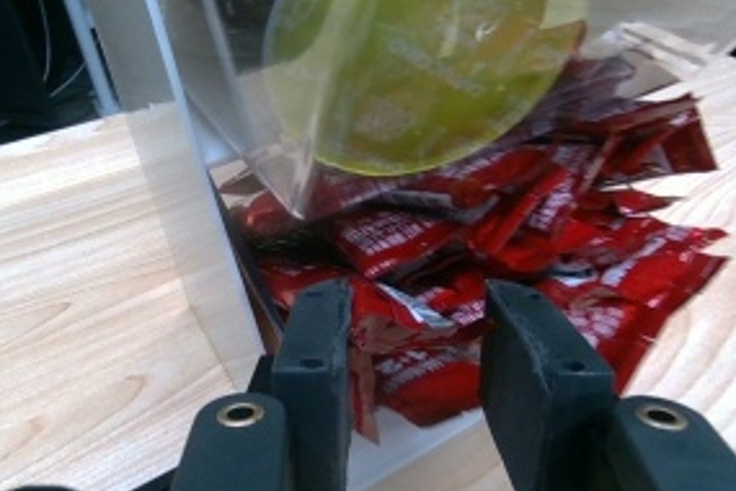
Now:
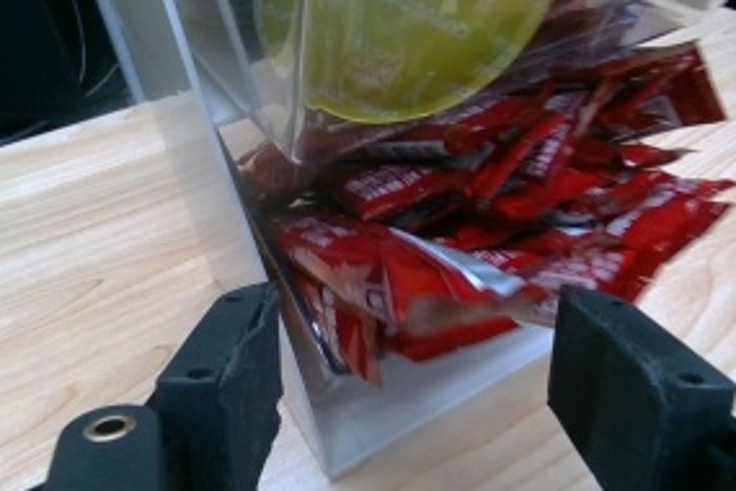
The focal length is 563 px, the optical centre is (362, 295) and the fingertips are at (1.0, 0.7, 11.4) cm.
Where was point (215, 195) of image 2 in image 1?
[193, 214]
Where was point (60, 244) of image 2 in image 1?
[25, 263]
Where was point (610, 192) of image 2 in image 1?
[607, 241]
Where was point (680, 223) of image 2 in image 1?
[675, 275]
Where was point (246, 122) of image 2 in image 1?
[239, 163]
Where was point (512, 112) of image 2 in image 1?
[520, 167]
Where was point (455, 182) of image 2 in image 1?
[459, 237]
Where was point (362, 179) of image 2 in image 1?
[360, 228]
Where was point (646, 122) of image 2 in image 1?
[639, 169]
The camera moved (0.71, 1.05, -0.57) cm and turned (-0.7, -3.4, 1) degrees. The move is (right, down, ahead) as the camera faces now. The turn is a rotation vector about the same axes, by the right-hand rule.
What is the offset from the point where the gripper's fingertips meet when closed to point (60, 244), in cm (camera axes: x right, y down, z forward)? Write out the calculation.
Match in image 1: (25, 263)
Lens distortion: small
Without the rotation = (25, 263) rotated by (0.7, 3.4, -1) degrees = (68, 263)
Parallax in y = 263 - 244 = 19 px
Pixels from centre = 263 - 295 = -32 px
Depth = (focal length * move down - pixels from centre * move ahead) / parallax = (563 * 1.05 - (-32) * (-0.57)) / 19 = (591.15 - 18.24) / 19 = 572.91 / 19 = 30.2 cm
Right of the camera = (x - centre x) * depth / focal length = (60 - 362) * 30.2 / 563 = -16.2 cm
Down from the camera = (y - centre y) * depth / focal length = (244 - 295) * 30.2 / 563 = -2.7 cm
Offset = (right, down, depth) - fingertips = (-16.2, -2.7, 30.2) - (1.0, 0.7, 11.4) = (-17.2, -3.4, 18.8) cm
Is that point where the fingertips would close? no
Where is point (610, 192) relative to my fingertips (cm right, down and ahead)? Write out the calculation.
Match in image 1: (607, 241)
Lens distortion: small
Without the rotation = (607, 241) rotated by (0.7, 3.4, -1) degrees = (647, 228)
Parallax in x = 647 - 610 = 37 px
Pixels from centre = 647 - 362 = 285 px
Depth = (focal length * move right - pixels from centre * move ahead) / parallax = (563 * 0.71 - 285 * (-0.57)) / 37 = (399.73 - (-162.45)) / 37 = 562.18 / 37 = 15.2 cm
Right of the camera = (x - centre x) * depth / focal length = (610 - 362) * 15.2 / 563 = 6.7 cm
Down from the camera = (y - centre y) * depth / focal length = (192 - 295) * 15.2 / 563 = -2.8 cm
Offset = (right, down, depth) - fingertips = (6.7, -2.8, 15.2) - (1.0, 0.7, 11.4) = (5.7, -3.5, 3.8) cm
Is that point where the fingertips would close? no
